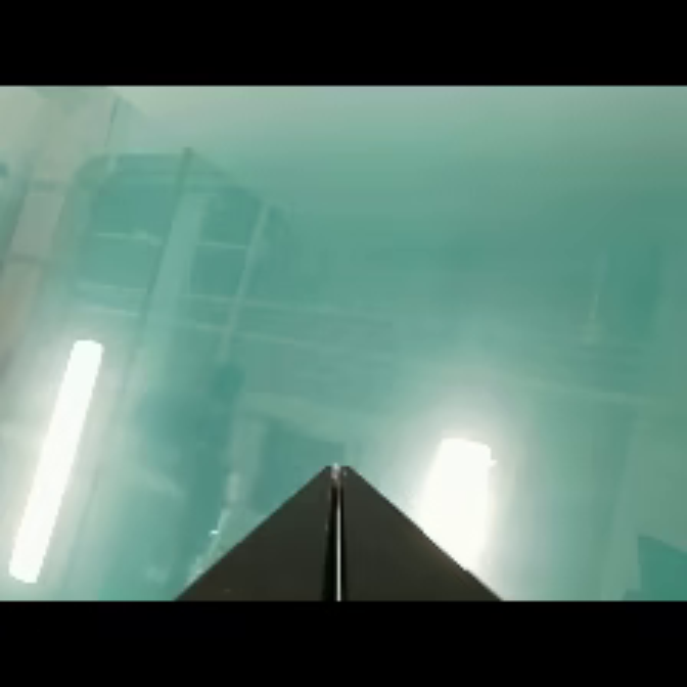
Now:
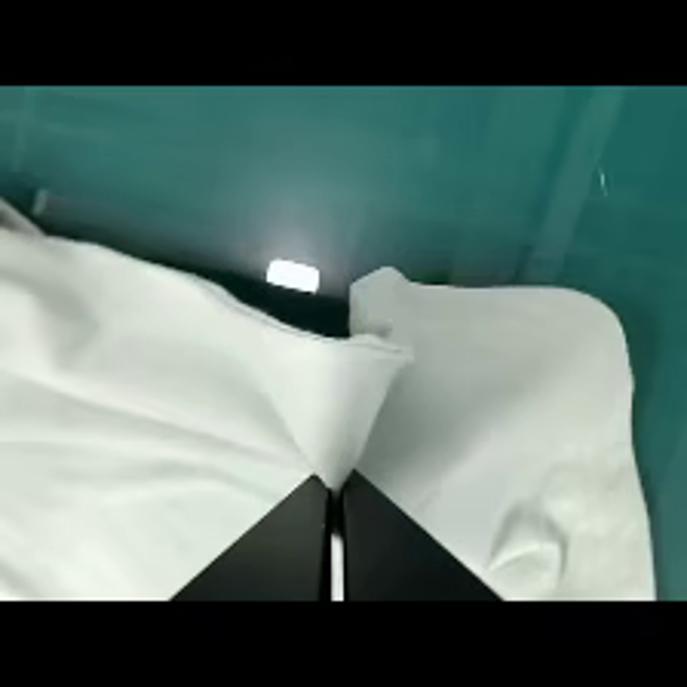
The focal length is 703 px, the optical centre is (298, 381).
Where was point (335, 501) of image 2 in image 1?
on the gripper
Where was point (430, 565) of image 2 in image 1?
on the gripper
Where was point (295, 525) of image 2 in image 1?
on the gripper
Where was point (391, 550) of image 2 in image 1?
on the gripper
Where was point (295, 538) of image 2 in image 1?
on the gripper
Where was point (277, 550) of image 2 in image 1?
on the gripper
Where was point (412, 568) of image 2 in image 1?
on the gripper
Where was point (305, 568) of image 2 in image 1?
on the gripper
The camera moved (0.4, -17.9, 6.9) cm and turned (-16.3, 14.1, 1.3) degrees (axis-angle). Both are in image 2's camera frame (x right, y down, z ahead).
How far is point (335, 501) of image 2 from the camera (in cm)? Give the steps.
Match in image 1: it moves with the camera, so can't triangulate
Depth by eye ≈ 14.8 cm
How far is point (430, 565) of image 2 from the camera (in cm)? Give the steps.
Match in image 1: it moves with the camera, so can't triangulate
Depth by eye ≈ 11.4 cm
